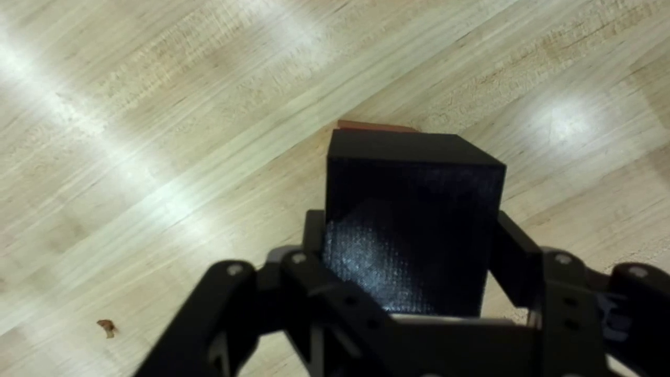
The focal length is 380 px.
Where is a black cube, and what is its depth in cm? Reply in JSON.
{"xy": [413, 224], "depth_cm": 14.5}
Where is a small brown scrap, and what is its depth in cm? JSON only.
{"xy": [107, 329], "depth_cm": 30.6}
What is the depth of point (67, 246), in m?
0.29
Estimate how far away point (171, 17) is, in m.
0.24
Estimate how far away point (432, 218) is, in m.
0.14
